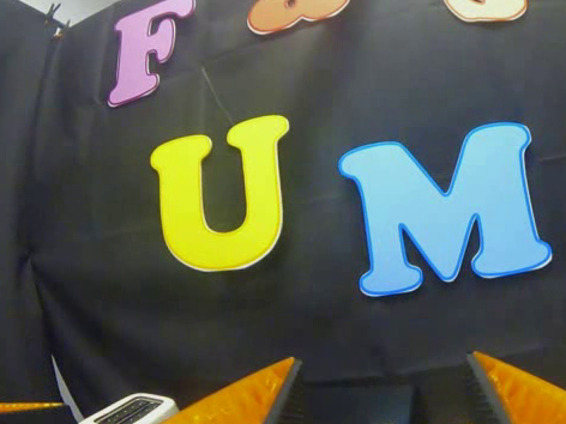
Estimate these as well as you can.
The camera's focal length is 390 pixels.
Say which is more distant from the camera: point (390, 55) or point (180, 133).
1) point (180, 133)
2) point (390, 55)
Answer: 1)
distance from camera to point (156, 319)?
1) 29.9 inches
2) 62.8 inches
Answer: 1)
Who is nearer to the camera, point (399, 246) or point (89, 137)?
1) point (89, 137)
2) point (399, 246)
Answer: 2)
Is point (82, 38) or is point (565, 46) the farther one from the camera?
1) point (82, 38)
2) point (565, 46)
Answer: 1)
